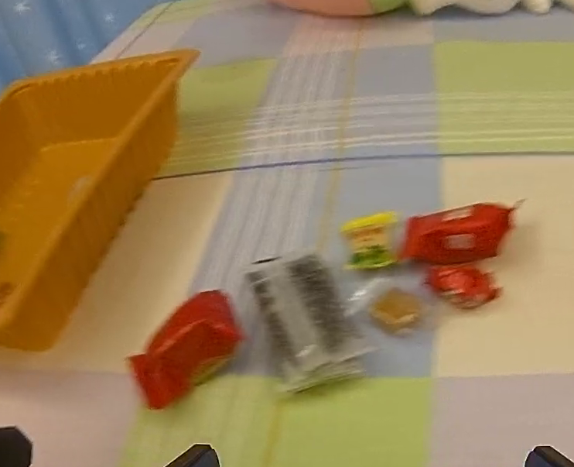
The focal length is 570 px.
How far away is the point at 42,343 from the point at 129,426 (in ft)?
0.302

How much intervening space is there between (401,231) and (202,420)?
0.156 metres

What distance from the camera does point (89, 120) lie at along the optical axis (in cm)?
49.8

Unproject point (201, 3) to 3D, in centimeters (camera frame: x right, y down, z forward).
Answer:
(-12.6, -32.1, 75.8)

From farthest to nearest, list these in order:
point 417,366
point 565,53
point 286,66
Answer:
point 286,66 → point 565,53 → point 417,366

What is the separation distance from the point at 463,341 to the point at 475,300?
0.021m

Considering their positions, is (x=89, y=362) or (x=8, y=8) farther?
(x=8, y=8)

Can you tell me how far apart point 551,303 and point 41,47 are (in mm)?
964

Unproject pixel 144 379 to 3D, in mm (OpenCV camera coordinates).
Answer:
(-74, 72, 281)

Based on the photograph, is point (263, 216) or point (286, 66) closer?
point (263, 216)

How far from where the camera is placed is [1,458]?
167 millimetres

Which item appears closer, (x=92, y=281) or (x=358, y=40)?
(x=92, y=281)

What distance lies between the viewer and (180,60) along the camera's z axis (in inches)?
17.12

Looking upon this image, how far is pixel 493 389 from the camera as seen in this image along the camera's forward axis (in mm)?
245

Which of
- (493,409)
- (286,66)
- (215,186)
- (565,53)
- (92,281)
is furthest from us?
(286,66)

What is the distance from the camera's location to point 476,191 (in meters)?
0.347

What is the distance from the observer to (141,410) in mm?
288

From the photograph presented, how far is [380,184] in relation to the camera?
373 millimetres

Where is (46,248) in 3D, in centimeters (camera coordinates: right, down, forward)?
(-13.4, 0.5, 30.3)

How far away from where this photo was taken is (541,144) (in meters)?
0.366

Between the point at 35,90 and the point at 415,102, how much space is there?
34.5 centimetres

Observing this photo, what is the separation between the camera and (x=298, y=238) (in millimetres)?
354

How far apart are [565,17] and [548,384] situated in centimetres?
42.5
